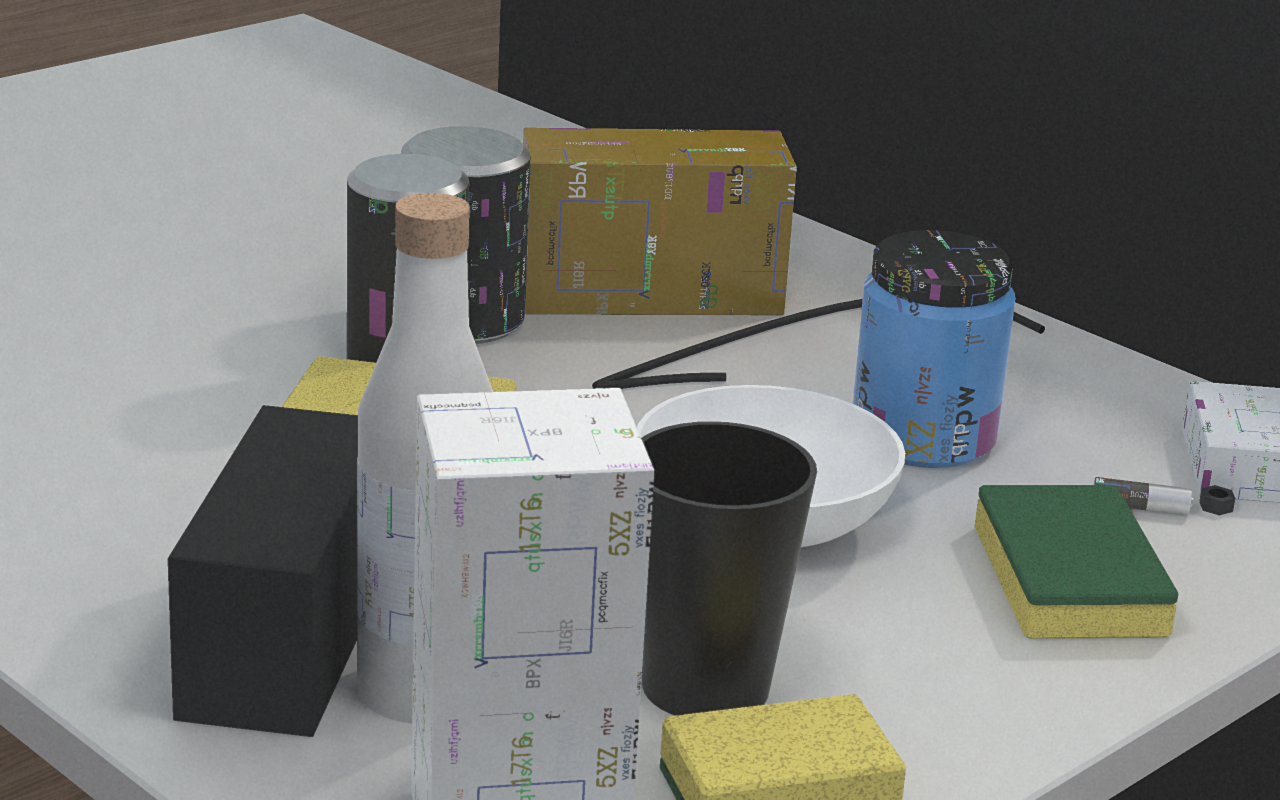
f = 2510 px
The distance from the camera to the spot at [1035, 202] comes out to 180.8 centimeters.
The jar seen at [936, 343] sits 130.9 centimeters from the camera.
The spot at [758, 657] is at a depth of 110.3 centimeters.
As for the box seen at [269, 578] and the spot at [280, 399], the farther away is the spot at [280, 399].
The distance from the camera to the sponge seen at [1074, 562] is 121.0 centimeters.
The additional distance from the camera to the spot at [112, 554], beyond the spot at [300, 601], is 16.3 centimeters.
